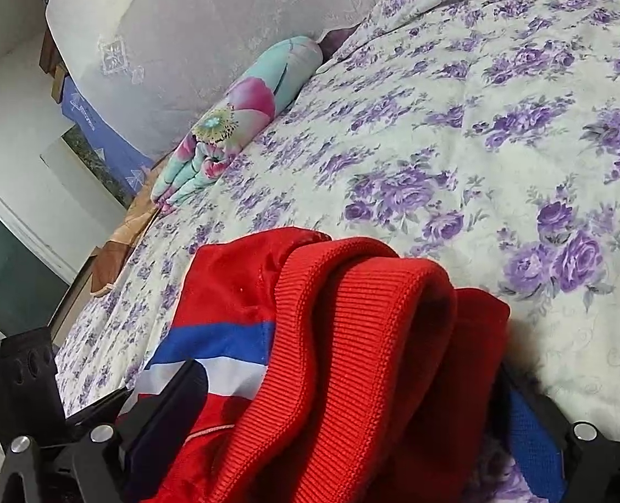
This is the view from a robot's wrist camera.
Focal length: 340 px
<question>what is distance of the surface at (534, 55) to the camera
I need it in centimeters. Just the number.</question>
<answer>19.4</answer>
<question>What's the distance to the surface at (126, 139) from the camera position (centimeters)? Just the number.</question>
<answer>117.5</answer>
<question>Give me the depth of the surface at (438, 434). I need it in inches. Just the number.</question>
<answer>3.2</answer>
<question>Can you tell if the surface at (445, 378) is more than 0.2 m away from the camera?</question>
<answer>no</answer>
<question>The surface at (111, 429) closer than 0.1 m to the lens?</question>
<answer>yes</answer>
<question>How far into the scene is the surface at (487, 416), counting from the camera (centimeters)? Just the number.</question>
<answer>7.9</answer>
